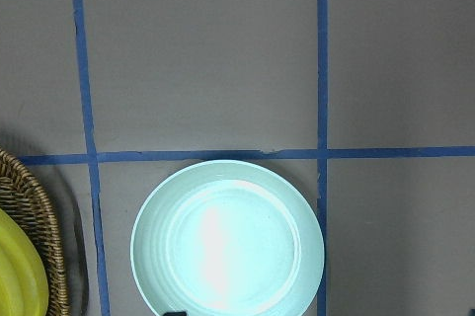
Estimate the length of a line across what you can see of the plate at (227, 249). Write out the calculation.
True size ≈ 19.9 cm
Opposite edges: (147, 199), (308, 305)
Apparent size = √((308 - 147)² + (305 - 199)²) = 193 px
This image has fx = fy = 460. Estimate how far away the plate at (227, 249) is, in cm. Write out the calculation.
Distance from the camera = focal length · true size / apparent size = 460 · 19.9 / 193 = 47.4 cm
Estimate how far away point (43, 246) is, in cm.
48.1
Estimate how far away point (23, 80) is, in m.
0.47
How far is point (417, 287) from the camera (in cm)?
50.4
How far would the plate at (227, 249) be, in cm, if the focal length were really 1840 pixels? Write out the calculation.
Distance from the camera = focal length · true size / apparent size = 1840 · 19.9 / 193 = 189.7 cm
